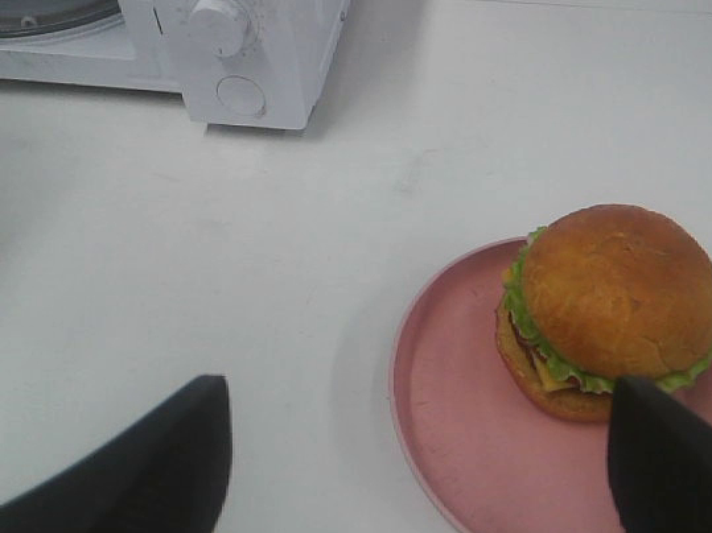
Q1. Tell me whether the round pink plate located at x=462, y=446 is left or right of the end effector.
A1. right

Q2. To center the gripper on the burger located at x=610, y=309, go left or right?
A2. right

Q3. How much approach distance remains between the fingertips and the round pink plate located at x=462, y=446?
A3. 19.9cm

